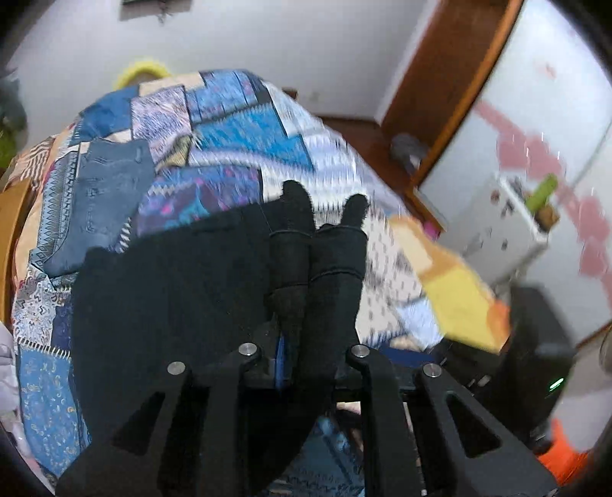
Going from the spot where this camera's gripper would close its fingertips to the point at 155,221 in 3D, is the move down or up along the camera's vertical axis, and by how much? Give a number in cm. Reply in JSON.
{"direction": "up", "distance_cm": 6.8}

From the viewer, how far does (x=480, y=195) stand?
0.805 meters

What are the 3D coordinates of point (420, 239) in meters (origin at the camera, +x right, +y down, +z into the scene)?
(0.225, -0.015, 0.427)

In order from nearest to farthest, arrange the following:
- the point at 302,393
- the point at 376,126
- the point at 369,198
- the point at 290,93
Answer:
the point at 302,393, the point at 369,198, the point at 290,93, the point at 376,126

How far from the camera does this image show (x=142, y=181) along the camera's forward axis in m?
0.352

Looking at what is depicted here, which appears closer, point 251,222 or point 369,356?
point 369,356

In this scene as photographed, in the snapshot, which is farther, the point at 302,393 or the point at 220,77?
the point at 220,77

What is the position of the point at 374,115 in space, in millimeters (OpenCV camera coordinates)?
(716, -1393, 2149)

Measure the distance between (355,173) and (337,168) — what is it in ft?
0.136

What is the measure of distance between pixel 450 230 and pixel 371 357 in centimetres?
114.5

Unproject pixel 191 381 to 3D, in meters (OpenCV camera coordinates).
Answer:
(-0.038, 0.045, 0.062)

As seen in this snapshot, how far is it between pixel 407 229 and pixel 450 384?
0.407 meters

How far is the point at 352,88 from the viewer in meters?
1.717

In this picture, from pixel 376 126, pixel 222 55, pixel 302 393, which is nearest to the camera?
pixel 302 393

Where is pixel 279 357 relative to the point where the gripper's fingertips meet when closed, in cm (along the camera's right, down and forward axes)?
(-1.0, 0.5, -5.2)

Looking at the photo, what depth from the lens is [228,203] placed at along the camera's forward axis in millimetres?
313

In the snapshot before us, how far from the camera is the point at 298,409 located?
71 mm

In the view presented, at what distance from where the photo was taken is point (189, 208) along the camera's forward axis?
0.275m

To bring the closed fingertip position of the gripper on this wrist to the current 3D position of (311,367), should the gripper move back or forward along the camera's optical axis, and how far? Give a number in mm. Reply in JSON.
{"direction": "back", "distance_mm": 54}

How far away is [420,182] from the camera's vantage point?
1351 millimetres

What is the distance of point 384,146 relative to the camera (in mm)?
1902

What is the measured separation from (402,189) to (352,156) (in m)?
1.164

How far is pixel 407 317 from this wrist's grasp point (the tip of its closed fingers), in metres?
0.258

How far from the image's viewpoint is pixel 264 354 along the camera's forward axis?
0.080 meters

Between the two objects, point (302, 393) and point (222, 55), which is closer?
point (302, 393)

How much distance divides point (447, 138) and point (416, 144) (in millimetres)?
601

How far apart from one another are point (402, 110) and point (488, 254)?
1.741 metres
